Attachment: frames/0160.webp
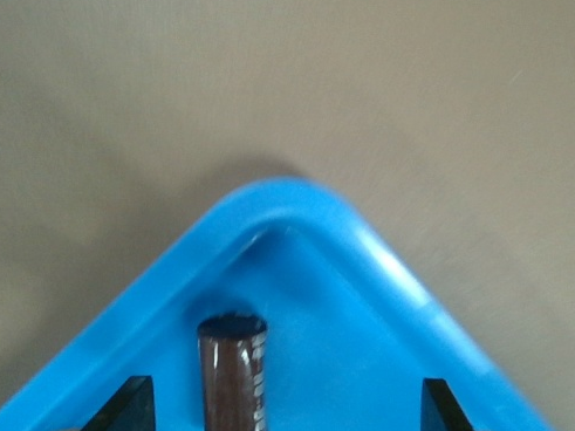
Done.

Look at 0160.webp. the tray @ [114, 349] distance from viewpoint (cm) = 17.1
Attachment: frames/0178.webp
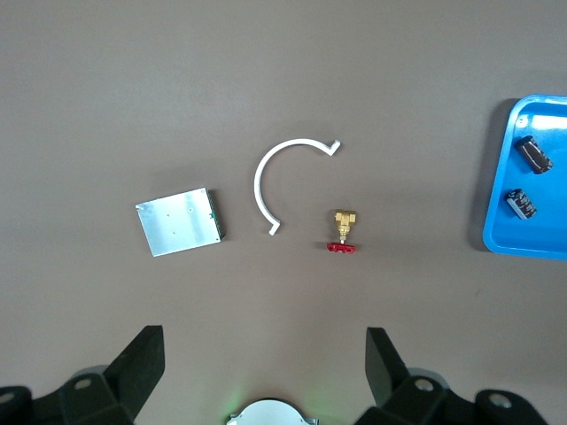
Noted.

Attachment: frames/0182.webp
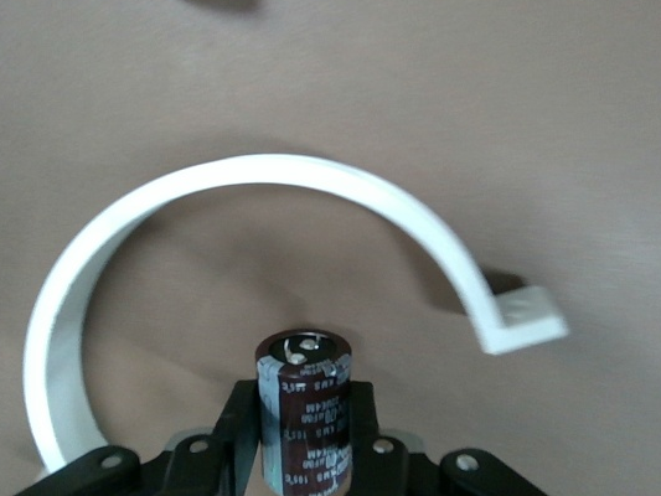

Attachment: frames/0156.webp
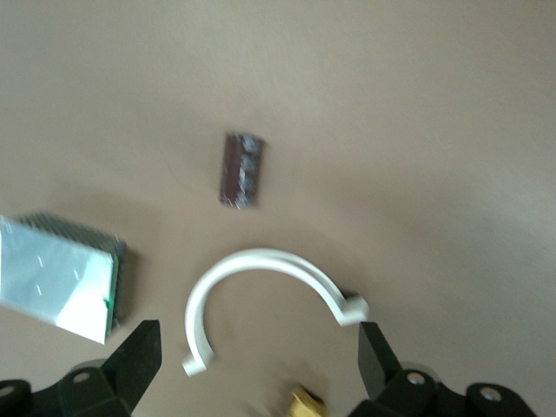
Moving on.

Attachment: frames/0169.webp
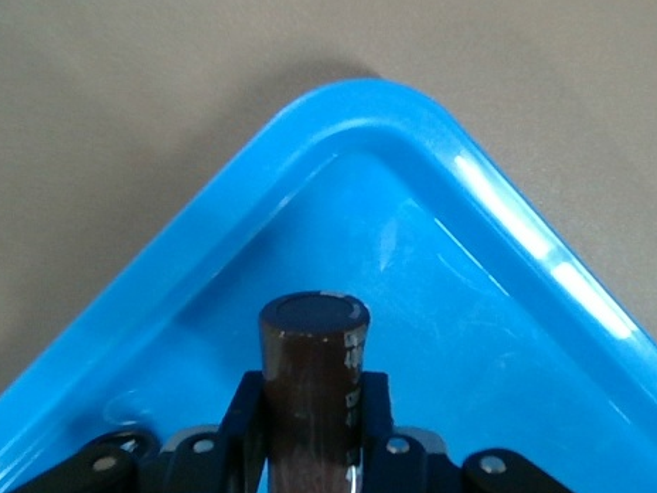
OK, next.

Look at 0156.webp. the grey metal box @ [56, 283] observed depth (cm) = 33.8
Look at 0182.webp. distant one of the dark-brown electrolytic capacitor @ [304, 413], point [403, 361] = point [403, 361]
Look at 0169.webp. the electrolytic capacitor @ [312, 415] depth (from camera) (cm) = 14.7
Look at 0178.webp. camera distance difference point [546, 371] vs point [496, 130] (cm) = 9.2
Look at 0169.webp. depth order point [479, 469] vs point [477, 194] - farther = point [477, 194]
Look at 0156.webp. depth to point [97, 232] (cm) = 35.9
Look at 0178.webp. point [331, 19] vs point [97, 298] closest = point [331, 19]
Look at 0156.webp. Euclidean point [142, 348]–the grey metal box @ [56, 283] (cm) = 27.0
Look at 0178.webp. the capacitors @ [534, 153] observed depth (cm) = 55.7
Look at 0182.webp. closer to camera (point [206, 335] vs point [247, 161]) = point [247, 161]
